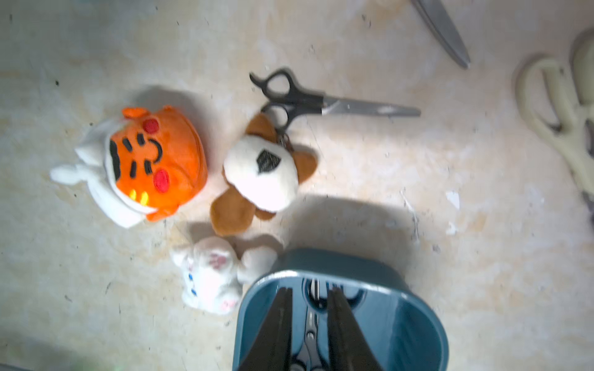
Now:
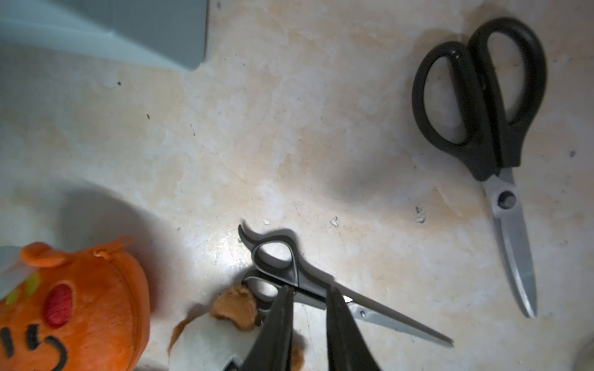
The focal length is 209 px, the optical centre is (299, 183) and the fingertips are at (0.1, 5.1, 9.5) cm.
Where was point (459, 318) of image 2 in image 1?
[419, 90]
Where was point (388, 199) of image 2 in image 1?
[342, 17]
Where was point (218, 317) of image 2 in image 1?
[249, 133]
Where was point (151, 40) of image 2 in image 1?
out of view
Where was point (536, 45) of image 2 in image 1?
out of view
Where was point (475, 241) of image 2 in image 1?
[409, 25]
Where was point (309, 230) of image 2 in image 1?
[296, 62]
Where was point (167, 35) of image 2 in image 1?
out of view
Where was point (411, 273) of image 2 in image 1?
[374, 67]
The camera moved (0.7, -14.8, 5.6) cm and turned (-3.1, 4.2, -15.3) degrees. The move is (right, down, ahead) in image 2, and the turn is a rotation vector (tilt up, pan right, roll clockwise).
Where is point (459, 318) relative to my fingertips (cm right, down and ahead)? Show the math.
Same point in image 1: (419, 90)
Lens distortion: small, but non-square pixels can throw off triangulation
Depth ≈ 14.3 cm
Right of the camera ≈ 11.0 cm
Down from the camera ≈ 8.7 cm
From the fingertips = (right, down, depth) − fingertips = (11.0, 8.7, 14.3) − (0.1, 5.1, 9.5) = (10.9, 3.6, 4.8) cm
If I closed now, would that point be between the fingertips? no
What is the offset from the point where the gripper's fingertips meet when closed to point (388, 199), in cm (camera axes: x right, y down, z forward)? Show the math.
Same point in image 1: (342, 17)
Lens distortion: small, but non-square pixels can throw off triangulation
Depth ≈ 13.2 cm
Right of the camera = (x − centre x) × depth / focal length = (388 − 299) × 13.2 / 209 = 5.6 cm
Down from the camera = (y − centre y) × depth / focal length = (199 − 183) × 13.2 / 209 = 1.0 cm
From the fingertips = (right, down, depth) − fingertips = (5.6, 1.0, 13.2) − (0.1, 5.1, 9.5) = (5.5, -4.1, 3.7) cm
If I closed now, would that point be between the fingertips? no
